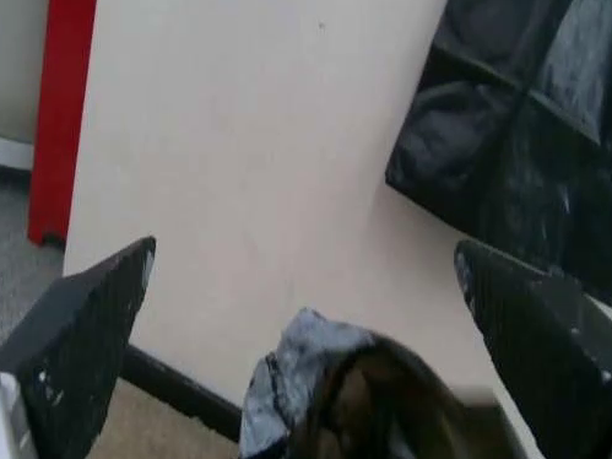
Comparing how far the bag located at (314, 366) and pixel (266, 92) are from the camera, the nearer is the bag located at (314, 366).
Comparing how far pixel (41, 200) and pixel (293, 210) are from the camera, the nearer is pixel (293, 210).
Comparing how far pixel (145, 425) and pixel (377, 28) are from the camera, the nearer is pixel (377, 28).
